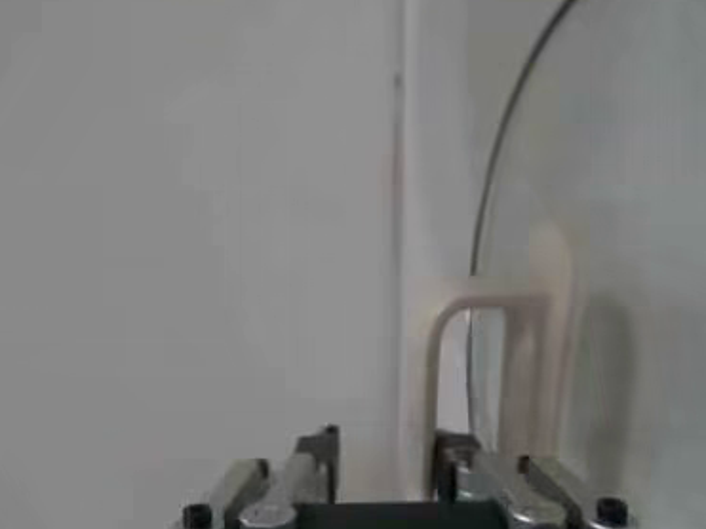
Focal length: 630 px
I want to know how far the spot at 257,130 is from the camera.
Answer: 53.1cm
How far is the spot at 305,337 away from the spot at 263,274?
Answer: 6.8cm
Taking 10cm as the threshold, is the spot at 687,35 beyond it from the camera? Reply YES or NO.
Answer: YES
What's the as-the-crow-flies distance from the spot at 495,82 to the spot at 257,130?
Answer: 25.8cm
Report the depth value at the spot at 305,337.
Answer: 55.9cm
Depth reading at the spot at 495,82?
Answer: 32.5cm
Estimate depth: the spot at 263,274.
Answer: 54.7cm
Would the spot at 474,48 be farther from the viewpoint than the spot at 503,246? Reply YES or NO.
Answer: YES
